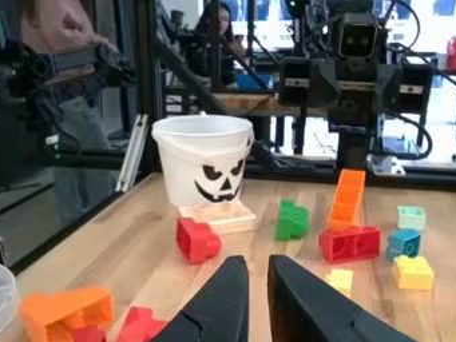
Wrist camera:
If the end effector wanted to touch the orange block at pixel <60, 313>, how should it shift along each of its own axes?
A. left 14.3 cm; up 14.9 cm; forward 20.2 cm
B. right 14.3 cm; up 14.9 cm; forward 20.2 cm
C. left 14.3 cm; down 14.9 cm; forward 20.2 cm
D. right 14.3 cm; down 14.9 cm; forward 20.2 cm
C. left 14.3 cm; down 14.9 cm; forward 20.2 cm
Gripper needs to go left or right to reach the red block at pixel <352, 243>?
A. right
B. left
A. right
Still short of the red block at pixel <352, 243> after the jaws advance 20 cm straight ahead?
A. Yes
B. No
A. Yes
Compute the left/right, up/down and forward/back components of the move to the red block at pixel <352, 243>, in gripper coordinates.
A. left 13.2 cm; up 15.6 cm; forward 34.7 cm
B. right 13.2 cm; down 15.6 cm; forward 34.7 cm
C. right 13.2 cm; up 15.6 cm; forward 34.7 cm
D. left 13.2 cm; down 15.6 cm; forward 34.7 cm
B. right 13.2 cm; down 15.6 cm; forward 34.7 cm
